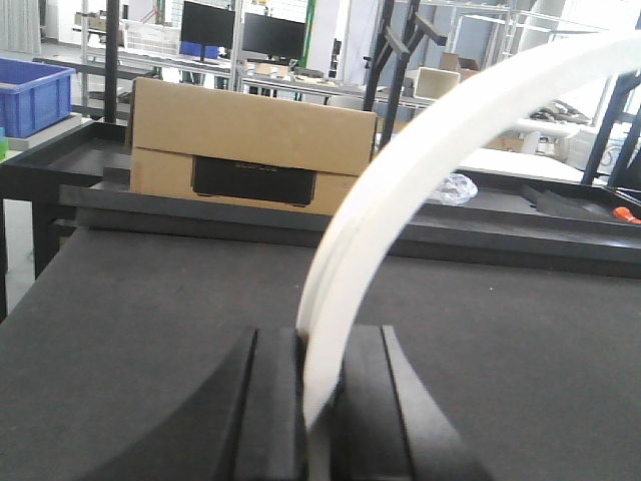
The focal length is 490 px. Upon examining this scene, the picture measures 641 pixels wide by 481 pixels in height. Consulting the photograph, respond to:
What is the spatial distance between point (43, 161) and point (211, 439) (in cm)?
144.7

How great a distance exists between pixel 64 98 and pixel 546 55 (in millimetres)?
1748

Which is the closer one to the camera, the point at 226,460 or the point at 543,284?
the point at 226,460

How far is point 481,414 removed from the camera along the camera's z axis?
63.0 cm

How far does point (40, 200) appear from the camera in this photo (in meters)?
1.247

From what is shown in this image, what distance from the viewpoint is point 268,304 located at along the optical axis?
30.93 inches

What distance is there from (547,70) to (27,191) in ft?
4.479

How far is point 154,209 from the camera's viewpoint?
36.37 inches

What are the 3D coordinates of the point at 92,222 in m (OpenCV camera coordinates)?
(-0.401, 0.008, 0.925)

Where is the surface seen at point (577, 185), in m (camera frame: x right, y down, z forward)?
(1.097, -0.134, 2.045)

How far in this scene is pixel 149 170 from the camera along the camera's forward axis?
92.2 centimetres

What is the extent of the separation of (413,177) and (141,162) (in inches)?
35.28

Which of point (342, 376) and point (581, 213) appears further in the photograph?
point (581, 213)

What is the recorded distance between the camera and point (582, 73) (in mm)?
86

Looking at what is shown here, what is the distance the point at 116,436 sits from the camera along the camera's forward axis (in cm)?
50.8

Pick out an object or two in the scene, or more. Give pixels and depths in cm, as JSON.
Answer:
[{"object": "white curved strip", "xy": [431, 140], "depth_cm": 8.5}]

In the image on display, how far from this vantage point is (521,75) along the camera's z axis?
0.085 meters

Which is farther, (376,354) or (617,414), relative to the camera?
(617,414)
